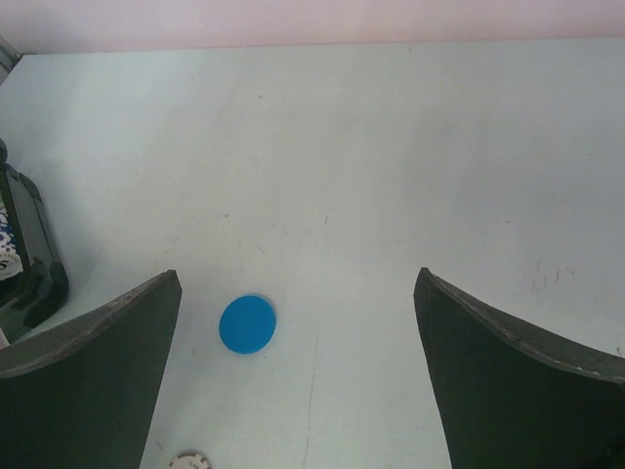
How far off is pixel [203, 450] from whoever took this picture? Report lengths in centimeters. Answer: 32.0 centimetres
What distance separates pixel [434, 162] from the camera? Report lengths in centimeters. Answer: 39.0 centimetres
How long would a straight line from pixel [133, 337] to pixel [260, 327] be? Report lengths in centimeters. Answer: 25.4 centimetres
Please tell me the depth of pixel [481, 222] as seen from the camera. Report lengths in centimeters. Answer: 35.2 centimetres
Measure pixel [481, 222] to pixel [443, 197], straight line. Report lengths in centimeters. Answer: 3.9 centimetres
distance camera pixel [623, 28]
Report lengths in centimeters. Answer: 40.2 centimetres
